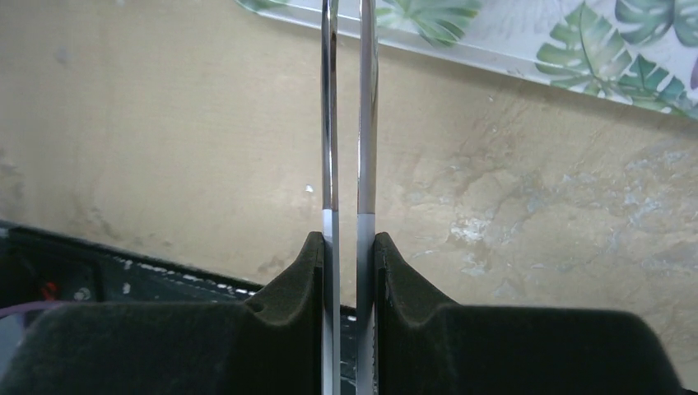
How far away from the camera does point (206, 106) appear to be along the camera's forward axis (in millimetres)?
284

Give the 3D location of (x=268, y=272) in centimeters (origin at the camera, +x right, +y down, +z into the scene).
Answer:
(-7.7, 6.2, 31.4)

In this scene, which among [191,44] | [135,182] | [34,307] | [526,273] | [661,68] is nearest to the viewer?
[661,68]

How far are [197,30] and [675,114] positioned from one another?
32.0cm

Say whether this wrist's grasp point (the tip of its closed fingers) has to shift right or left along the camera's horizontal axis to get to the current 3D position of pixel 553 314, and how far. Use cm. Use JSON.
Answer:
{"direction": "right", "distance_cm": 2.1}

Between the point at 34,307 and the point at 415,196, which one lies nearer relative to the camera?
the point at 415,196

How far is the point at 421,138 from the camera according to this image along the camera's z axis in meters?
0.245

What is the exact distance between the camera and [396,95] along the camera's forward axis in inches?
9.48

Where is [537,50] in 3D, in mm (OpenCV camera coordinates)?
(106, -88, 205)

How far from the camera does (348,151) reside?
261 millimetres

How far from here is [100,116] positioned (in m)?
0.316

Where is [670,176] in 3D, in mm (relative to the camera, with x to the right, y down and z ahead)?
(188, -15, 209)

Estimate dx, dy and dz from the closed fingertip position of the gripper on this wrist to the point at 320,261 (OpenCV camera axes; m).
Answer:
(-0.009, 0.002, -0.041)

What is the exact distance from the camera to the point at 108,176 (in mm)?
334

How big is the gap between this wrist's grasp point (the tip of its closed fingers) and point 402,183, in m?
0.117

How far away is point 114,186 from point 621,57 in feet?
1.340

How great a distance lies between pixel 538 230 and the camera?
240mm

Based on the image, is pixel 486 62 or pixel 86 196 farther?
pixel 86 196

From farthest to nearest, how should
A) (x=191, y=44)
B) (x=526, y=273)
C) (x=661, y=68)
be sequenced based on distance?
(x=191, y=44), (x=526, y=273), (x=661, y=68)

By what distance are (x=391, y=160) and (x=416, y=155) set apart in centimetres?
1.8

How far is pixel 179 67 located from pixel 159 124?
0.054 metres

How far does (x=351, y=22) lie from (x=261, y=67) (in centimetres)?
7.6

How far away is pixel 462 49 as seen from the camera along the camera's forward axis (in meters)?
0.212

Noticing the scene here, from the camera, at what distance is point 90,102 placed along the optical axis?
12.40 inches

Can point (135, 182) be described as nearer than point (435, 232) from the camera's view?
No

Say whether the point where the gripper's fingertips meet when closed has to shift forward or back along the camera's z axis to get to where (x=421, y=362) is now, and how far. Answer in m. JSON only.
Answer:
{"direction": "back", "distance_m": 0.102}

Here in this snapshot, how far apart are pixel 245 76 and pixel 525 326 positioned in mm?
275
